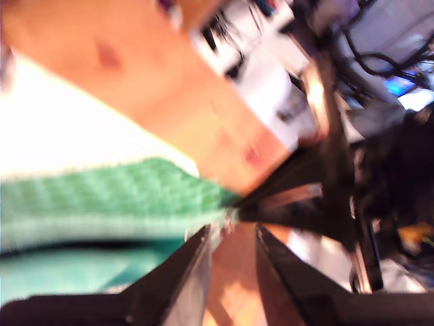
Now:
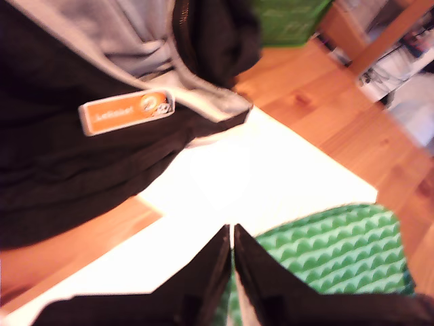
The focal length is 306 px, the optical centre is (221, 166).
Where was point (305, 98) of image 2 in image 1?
[114, 51]
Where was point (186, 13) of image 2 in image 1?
out of view
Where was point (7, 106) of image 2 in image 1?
out of view
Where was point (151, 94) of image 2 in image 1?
out of view
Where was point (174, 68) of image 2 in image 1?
out of view
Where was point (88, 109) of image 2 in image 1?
out of view
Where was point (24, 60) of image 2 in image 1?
out of view
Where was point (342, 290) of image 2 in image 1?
hidden
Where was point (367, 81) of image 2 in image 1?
[221, 38]
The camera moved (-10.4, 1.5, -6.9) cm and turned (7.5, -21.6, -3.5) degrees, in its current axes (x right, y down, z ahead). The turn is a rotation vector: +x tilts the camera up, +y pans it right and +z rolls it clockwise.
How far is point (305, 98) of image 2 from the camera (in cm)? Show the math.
Same point in image 1: (114, 51)
Lens distortion: small
Without the rotation = (114, 51) rotated by (-7.5, 21.6, 3.5) degrees = (241, 97)
Parallax in x = 241 - 305 = -64 px
Pixels from centre = 241 - 221 = 20 px
Depth = (focal length * move right - pixels from centre * move ahead) / parallax = (306 * (-10.4) - 20 * (-6.9)) / (-64) = (-3182.4 - (-138)) / (-64) = -3044.4 / (-64) = 47.6 cm
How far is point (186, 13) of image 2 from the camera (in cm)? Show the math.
Same point in image 1: out of view, so can't triangulate
Depth ~ 34.4 cm
